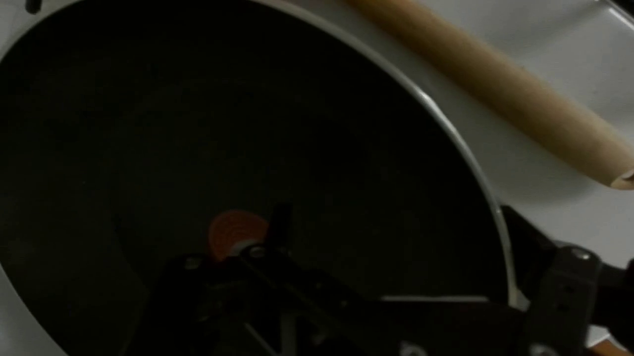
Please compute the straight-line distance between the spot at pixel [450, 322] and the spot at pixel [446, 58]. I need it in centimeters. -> 12.4 cm.
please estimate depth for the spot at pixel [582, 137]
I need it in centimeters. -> 16.3 cm.
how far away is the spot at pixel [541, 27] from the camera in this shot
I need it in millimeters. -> 162 mm.
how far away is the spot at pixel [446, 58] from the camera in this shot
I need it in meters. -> 0.168 m.
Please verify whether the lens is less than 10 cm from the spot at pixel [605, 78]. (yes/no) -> No.
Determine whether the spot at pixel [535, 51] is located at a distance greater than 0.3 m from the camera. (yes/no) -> No.
